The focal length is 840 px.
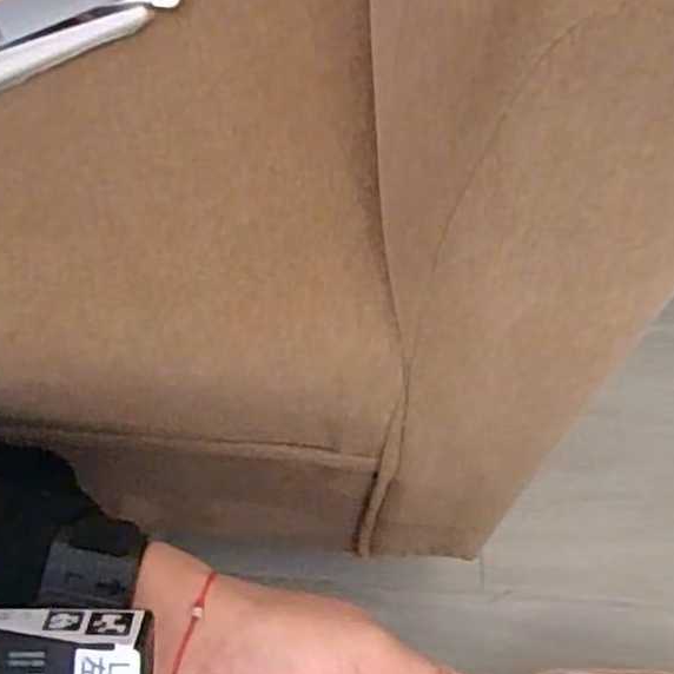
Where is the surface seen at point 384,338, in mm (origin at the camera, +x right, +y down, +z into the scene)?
(19, 1, 361)

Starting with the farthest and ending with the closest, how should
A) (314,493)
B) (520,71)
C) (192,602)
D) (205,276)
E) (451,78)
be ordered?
(314,493) > (205,276) > (192,602) > (451,78) > (520,71)

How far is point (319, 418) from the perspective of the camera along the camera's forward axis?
0.402 m

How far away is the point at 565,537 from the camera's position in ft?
2.436

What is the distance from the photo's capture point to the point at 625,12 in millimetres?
206

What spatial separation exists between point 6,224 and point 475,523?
32.5 cm

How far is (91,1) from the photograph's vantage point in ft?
1.286

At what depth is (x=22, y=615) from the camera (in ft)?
0.924

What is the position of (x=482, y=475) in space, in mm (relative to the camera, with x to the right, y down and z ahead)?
(75, 73, 449)

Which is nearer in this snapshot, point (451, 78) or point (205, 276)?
point (451, 78)

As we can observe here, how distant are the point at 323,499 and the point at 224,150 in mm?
225

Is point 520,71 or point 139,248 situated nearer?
point 520,71

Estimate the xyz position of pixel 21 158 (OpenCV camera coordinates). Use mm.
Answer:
(-141, -80, 367)

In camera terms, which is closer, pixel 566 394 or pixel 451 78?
pixel 451 78

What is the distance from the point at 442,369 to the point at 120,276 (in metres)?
0.139

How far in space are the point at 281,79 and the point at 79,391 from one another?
170mm

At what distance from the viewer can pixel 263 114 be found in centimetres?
38.0

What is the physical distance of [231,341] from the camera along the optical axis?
1.160 feet

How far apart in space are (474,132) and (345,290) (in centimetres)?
12.2

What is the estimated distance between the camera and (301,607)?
1.052ft

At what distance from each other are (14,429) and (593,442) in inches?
20.97

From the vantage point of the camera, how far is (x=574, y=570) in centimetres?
72.8

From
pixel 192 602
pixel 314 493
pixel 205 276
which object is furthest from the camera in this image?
pixel 314 493
